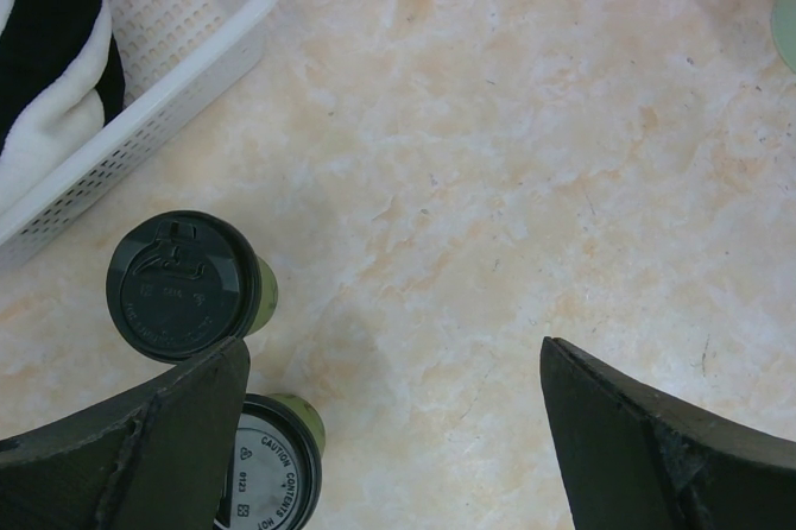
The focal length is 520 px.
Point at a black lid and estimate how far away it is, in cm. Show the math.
Pixel: (182, 270)
Opposite edges: (109, 311), (254, 255)
Size in the image = √((254 − 109)² + (311 − 255)²) = 155 px
True size ≈ 8.7 cm
Distance from the camera = focal length × true size / size in the image = 520 × 8.7 / 155 = 29.2 cm
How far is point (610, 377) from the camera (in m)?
0.111
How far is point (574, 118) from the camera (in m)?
0.403
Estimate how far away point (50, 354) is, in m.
0.410
